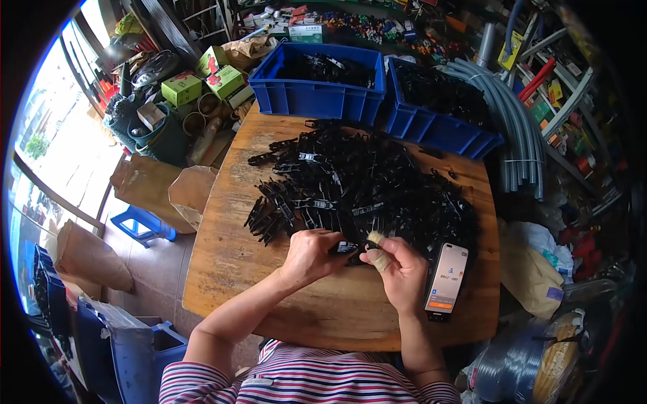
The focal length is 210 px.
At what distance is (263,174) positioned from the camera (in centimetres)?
45.3

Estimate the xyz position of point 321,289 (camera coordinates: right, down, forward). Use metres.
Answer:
(-0.009, 0.148, 0.365)

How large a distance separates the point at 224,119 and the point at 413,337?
1529mm

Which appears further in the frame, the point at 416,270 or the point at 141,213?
the point at 141,213

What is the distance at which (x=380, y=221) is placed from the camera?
0.405 meters

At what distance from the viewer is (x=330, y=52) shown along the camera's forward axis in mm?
521

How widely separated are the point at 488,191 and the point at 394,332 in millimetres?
473

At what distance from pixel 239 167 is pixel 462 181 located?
0.580 metres

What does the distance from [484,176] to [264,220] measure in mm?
624

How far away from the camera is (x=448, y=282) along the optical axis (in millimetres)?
343

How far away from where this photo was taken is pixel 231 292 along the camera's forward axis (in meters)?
0.351

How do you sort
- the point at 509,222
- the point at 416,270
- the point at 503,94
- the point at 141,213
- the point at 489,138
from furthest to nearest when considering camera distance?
the point at 141,213
the point at 509,222
the point at 503,94
the point at 489,138
the point at 416,270

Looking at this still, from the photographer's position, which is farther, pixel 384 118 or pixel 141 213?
pixel 141 213

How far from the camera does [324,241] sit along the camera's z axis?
281 millimetres

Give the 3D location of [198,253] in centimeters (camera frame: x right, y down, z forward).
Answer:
(-27.3, 9.3, 37.5)

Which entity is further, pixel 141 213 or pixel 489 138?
pixel 141 213

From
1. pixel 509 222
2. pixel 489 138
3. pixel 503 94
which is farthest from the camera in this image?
pixel 509 222

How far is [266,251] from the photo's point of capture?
38.7cm

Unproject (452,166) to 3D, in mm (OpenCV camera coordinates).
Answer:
(355, -122, 492)

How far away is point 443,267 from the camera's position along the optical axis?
0.348 m

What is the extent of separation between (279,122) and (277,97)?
73 millimetres

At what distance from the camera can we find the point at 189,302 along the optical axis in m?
0.332

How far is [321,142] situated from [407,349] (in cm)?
46.7
